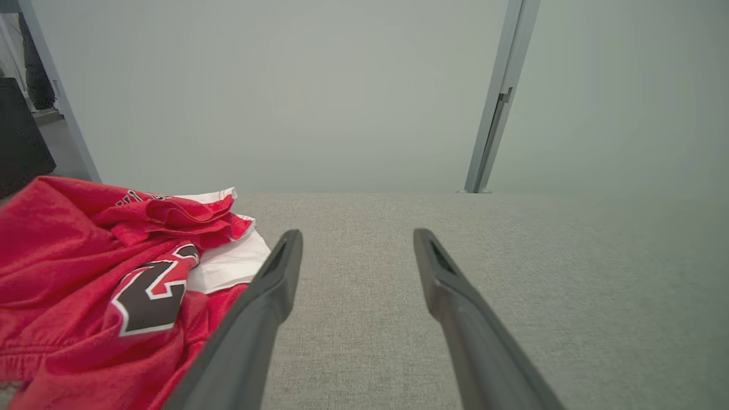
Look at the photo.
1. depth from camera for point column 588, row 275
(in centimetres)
28.4 centimetres
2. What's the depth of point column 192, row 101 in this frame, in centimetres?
62.7 centimetres
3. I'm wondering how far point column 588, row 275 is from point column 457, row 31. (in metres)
0.547 metres
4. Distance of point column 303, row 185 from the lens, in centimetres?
75.2 centimetres
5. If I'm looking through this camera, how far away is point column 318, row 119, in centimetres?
66.5 centimetres
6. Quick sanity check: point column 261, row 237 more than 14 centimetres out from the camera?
yes
